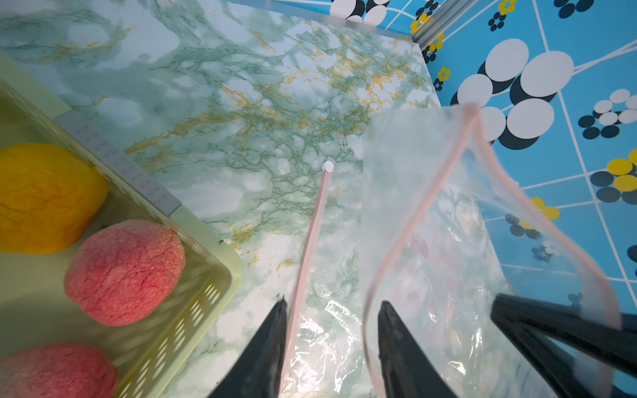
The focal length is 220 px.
How far forward, along the gripper's axis, is the pale green basket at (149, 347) from the tips of the jaws?
(1) 1.9 inches
(2) 0.5 inches
(3) 1.0 inches
(1)
Is the pale green basket rightward of where the gripper currently is?
(1) Yes
(2) No
(2)
